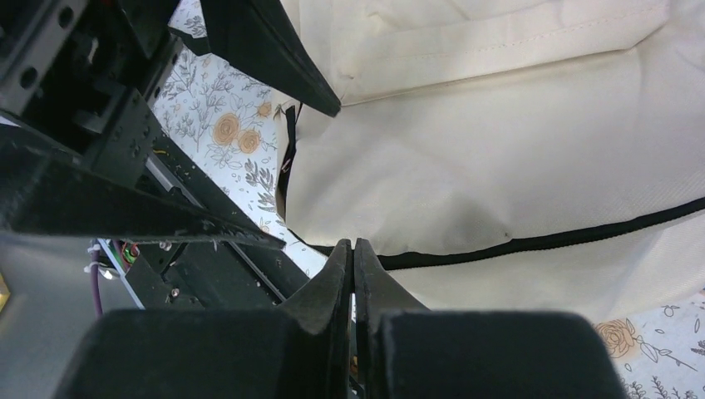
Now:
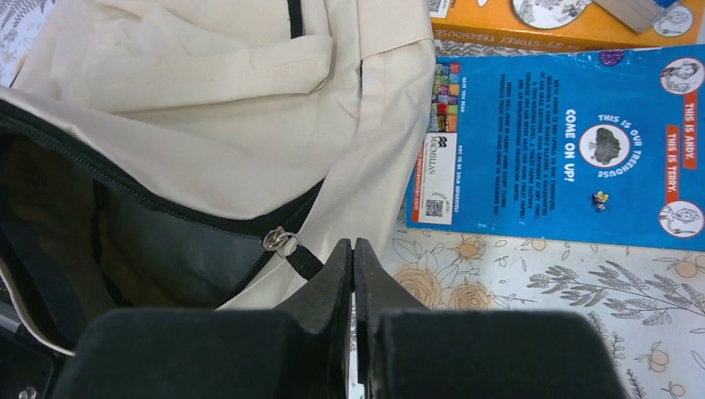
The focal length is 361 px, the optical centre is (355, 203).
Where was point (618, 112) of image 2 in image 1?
out of view
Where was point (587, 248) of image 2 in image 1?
out of view
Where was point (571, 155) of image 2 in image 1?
out of view
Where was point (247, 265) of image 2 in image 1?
hidden
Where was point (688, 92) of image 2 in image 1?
out of view
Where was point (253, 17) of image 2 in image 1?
out of view
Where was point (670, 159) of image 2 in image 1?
out of view
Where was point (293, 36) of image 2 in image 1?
out of view
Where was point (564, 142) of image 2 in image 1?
out of view
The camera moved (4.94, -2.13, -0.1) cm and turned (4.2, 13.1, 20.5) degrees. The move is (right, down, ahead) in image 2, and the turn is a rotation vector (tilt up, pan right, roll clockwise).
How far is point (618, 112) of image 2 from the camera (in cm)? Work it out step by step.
Match in image 1: out of view, so can't triangulate
Depth by eye: about 23.5 cm
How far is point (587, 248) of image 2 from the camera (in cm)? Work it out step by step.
Match in image 1: out of view, so can't triangulate
Depth by eye: about 24.9 cm
